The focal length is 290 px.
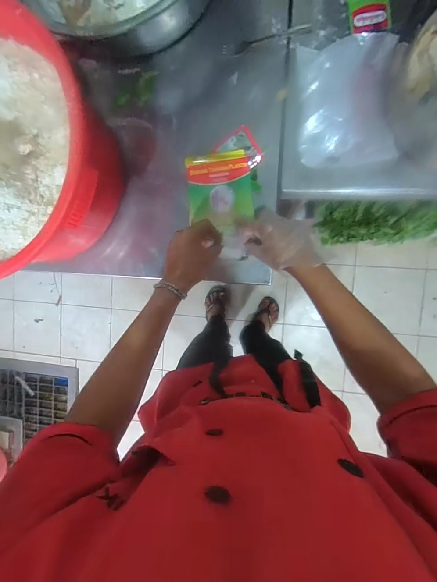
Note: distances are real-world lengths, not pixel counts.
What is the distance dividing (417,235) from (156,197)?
33.78 inches

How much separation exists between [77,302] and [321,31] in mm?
1507

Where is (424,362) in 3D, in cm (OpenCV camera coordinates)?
(94.9, 33.0, 131.6)

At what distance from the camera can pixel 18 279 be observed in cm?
161.7

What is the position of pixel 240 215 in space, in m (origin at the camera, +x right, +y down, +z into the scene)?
(0.043, -0.149, 0.562)

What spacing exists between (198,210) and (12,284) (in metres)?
1.55

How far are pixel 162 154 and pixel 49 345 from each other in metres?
1.43

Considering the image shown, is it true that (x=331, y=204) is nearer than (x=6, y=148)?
No

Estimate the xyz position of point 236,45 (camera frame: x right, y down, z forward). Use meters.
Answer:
(0.034, -0.472, 0.549)

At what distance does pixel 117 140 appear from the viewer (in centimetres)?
59.6

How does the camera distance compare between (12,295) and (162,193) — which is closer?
(162,193)

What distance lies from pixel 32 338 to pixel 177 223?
4.857 feet

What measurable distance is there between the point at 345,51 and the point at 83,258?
60.8 cm

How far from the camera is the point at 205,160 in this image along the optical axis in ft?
1.84

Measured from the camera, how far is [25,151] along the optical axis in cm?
47.4

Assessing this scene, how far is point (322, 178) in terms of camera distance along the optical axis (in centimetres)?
53.4

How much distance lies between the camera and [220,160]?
558mm

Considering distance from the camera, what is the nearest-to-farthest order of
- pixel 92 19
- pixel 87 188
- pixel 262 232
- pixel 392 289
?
pixel 87 188 < pixel 262 232 < pixel 92 19 < pixel 392 289

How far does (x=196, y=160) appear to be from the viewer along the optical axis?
563 mm

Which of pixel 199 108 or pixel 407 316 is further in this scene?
pixel 407 316

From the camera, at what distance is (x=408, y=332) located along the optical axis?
1.31 m

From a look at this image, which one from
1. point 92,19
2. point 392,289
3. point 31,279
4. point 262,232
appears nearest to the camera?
point 262,232

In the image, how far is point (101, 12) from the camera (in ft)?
1.82
